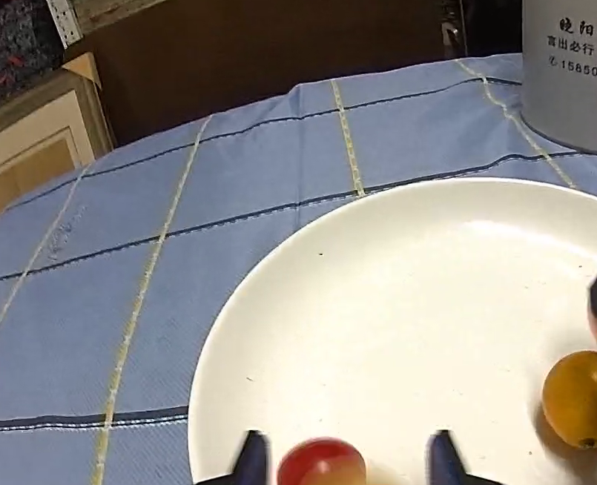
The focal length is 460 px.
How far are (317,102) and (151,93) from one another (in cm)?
69.5

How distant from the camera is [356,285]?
235 millimetres

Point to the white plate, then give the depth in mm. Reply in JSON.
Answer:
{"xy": [398, 289], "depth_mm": 231}

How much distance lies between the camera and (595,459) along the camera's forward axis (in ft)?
0.44

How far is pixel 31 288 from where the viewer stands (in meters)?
0.35

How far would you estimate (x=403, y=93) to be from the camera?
46.7cm

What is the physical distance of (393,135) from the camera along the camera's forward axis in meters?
0.39

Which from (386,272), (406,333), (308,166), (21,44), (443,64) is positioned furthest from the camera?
(21,44)

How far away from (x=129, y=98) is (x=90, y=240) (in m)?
0.77

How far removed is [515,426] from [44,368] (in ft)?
0.93

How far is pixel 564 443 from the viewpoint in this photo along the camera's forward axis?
0.14 metres

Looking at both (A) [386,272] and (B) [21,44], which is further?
(B) [21,44]

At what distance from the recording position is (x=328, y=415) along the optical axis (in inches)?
7.21

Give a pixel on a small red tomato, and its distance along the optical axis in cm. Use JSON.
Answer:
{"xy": [320, 467], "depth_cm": 13.9}

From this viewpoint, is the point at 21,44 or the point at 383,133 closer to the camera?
the point at 383,133

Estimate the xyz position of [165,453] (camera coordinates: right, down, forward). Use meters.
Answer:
(-0.066, 0.098, 0.196)

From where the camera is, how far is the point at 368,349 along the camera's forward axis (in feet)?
0.68

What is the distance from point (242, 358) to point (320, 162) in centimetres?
22.6

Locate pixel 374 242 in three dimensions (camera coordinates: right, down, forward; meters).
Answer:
(0.041, -0.001, 0.247)
